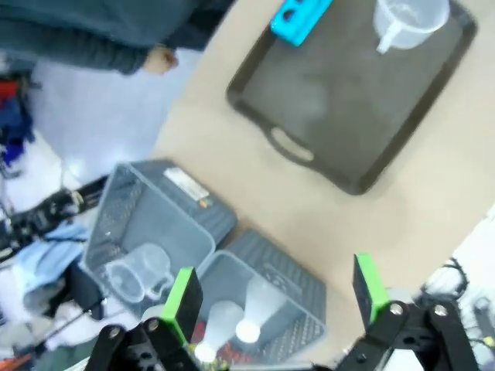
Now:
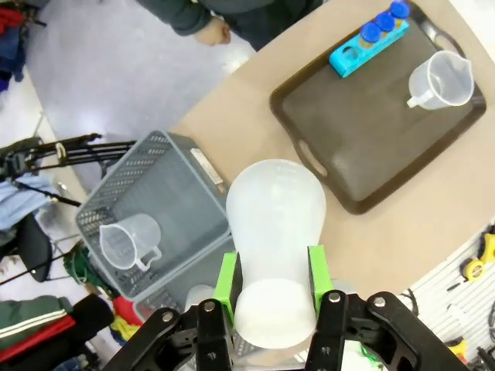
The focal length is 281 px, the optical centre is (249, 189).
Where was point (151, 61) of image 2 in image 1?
[146, 87]
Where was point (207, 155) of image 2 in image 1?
[189, 172]
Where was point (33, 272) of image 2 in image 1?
[90, 312]
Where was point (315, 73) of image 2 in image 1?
[267, 50]
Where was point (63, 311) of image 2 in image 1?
hidden
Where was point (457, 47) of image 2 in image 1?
out of view
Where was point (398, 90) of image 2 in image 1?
[366, 37]
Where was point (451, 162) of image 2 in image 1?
[456, 102]
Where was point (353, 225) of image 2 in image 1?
[359, 206]
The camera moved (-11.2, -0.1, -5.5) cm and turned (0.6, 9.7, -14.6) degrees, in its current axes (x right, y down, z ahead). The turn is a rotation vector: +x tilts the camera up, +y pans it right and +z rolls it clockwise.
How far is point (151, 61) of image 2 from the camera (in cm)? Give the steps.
Same point in image 1: (146, 87)
Lens distortion: too large to triangulate
Depth ≈ 149.2 cm
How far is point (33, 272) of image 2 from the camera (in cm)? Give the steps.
Same point in image 1: (90, 312)
Lens distortion: too large to triangulate
Depth ≈ 143.1 cm
